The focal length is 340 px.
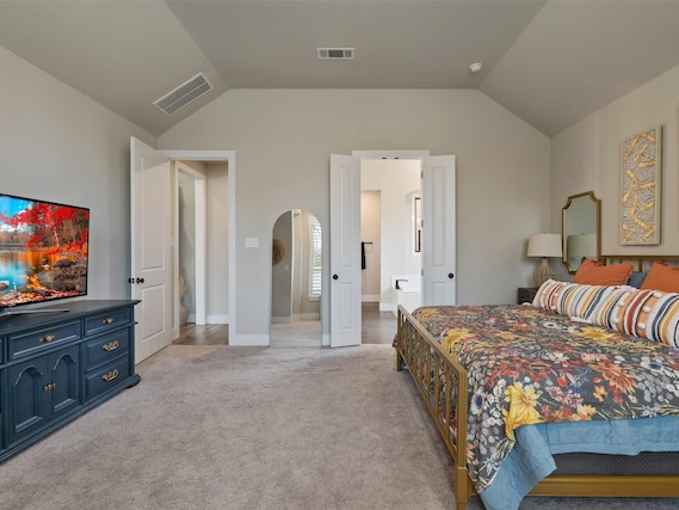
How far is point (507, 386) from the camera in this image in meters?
1.39

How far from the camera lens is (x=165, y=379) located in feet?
10.7

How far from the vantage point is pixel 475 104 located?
4.31 m

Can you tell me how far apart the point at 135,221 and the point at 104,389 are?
1.65 metres

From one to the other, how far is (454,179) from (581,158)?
1364 millimetres

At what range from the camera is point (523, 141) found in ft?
14.1

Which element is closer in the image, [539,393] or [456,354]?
[539,393]

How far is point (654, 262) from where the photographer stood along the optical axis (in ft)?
9.11

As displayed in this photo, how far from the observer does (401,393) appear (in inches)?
110

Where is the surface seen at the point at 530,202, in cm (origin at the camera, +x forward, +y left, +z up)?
(432, -247, 68)

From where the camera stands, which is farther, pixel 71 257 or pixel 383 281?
pixel 383 281

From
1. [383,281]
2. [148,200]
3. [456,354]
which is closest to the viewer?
[456,354]

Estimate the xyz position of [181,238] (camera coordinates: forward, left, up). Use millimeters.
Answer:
(5770, 2562, 272)

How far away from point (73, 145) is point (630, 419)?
4293 mm

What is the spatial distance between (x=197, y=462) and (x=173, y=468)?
117 mm

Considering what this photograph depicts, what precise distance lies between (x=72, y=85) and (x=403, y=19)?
9.64ft

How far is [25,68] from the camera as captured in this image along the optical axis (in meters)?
2.68

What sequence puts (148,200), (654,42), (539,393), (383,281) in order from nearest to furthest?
(539,393), (654,42), (148,200), (383,281)

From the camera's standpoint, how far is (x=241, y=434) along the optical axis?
7.36 ft

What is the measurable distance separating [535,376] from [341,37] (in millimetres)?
3304

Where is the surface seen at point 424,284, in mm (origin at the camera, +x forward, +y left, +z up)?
(4226, -1062, -371)

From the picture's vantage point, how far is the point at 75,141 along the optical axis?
10.4ft
